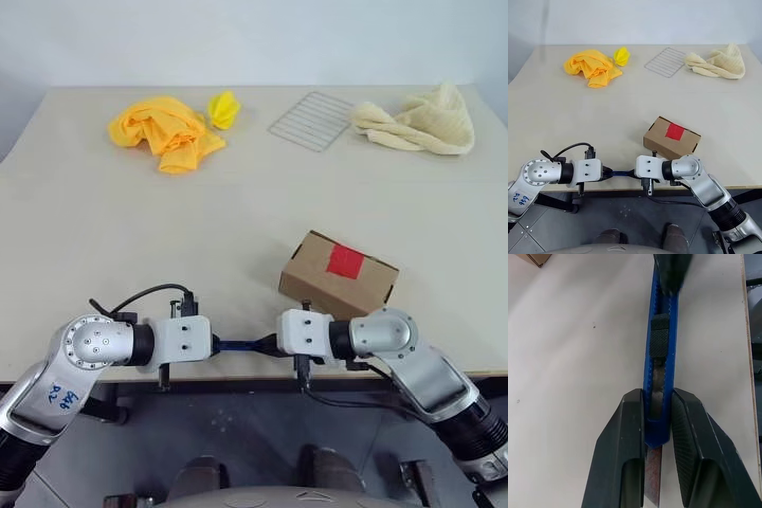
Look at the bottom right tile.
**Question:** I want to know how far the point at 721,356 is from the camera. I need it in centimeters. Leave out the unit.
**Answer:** 10

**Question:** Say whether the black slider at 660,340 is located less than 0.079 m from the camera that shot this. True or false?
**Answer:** false

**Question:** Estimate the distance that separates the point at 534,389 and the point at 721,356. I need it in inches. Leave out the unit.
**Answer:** 4

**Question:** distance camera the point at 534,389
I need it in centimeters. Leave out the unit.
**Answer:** 13

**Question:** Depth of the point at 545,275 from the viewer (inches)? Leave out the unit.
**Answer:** 6

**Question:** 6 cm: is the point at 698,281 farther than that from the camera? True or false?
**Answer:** true

